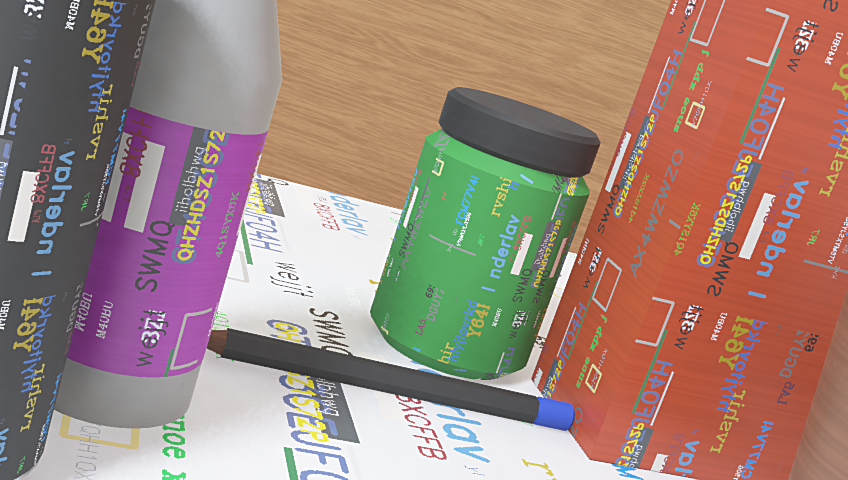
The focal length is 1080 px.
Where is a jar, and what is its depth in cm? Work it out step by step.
Pixel: (483, 235)
Endpoints: (402, 210), (563, 264)
Span in pixels = √((563 − 402)² + (264 − 210)²) = 170 px
True span ≈ 6.0 cm
Depth = focal length × true span / span in pixels = 1080 × 6.0 / 170 = 38.1 cm
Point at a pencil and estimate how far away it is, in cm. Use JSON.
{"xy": [390, 378], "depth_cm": 34.9}
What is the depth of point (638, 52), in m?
2.903
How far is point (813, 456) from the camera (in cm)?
29.2
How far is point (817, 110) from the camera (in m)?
0.330
